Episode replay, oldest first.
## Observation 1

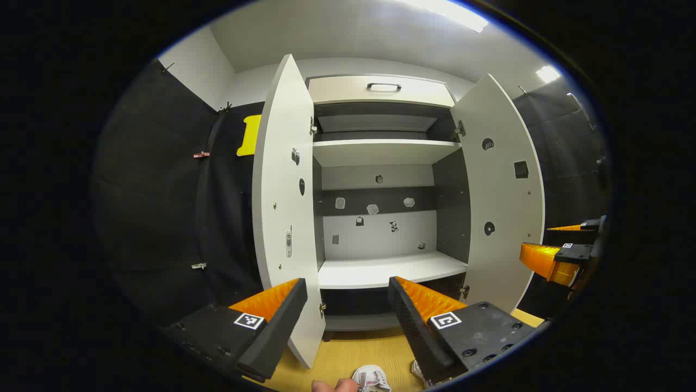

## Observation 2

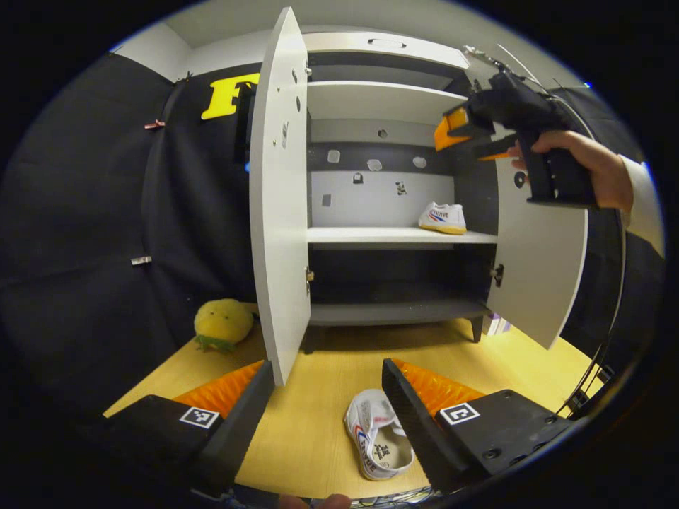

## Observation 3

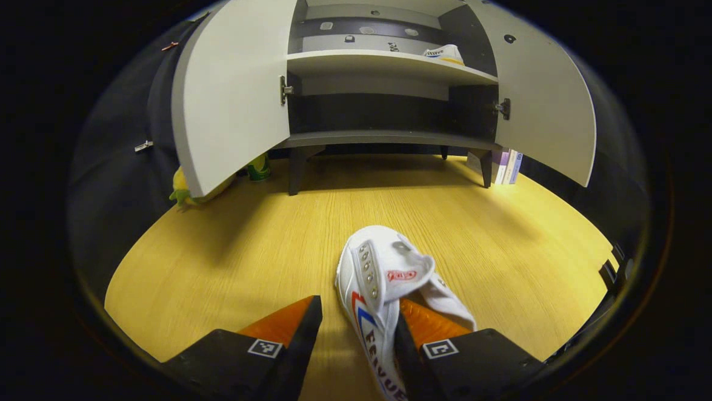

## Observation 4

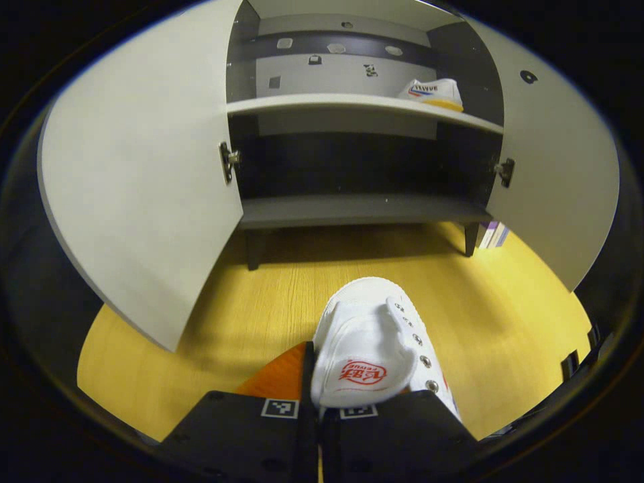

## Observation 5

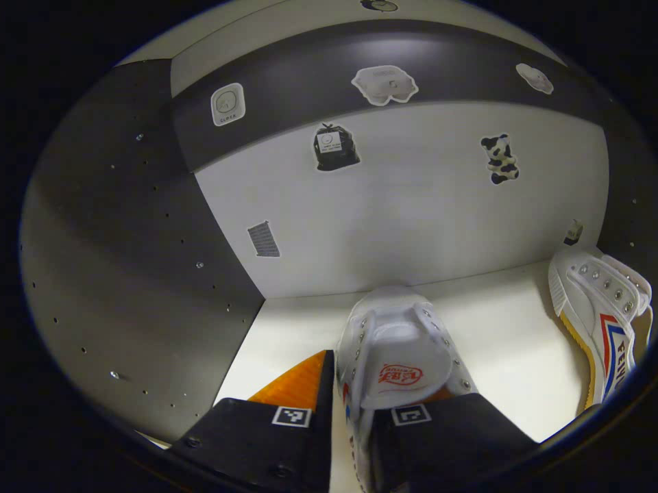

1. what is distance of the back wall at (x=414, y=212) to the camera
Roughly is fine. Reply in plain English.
Looking through the camera, the back wall at (x=414, y=212) is about 0.18 m away.
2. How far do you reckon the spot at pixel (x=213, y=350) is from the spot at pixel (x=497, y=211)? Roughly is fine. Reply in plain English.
From the spot at pixel (x=213, y=350) to the spot at pixel (x=497, y=211) it is 0.32 m.
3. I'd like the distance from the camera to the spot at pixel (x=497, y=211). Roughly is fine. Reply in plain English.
The range from the camera to the spot at pixel (x=497, y=211) is 0.16 m.
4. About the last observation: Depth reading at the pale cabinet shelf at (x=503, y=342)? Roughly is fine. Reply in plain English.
Measured from the camera, the pale cabinet shelf at (x=503, y=342) is 0.14 m away.
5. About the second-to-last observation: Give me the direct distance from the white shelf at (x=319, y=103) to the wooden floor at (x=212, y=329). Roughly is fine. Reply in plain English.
Measured in 3D, the distance from the white shelf at (x=319, y=103) to the wooden floor at (x=212, y=329) is 0.40 m.
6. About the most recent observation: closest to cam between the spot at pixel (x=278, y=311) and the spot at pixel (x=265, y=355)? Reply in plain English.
Out of the spot at pixel (x=278, y=311) and the spot at pixel (x=265, y=355), closest to the camera is the spot at pixel (x=265, y=355).
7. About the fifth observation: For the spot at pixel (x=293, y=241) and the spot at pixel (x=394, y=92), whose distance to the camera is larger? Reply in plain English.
Comparing the spot at pixel (x=394, y=92) and the spot at pixel (x=293, y=241), the more distant object is the spot at pixel (x=293, y=241).
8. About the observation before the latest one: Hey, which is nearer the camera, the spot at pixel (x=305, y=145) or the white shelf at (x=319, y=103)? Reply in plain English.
Of the two, the spot at pixel (x=305, y=145) and the white shelf at (x=319, y=103), the one nearest the camera is the white shelf at (x=319, y=103).
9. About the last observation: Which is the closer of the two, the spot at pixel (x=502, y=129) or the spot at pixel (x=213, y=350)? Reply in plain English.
Of the spot at pixel (x=502, y=129) and the spot at pixel (x=213, y=350), nearest the camera position is the spot at pixel (x=502, y=129).
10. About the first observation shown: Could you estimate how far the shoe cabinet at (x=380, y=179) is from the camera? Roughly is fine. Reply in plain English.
The depth of the shoe cabinet at (x=380, y=179) is 0.74 m.
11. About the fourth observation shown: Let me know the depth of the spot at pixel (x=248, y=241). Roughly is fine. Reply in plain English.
The spot at pixel (x=248, y=241) lies at roughly 0.37 m from the camera.
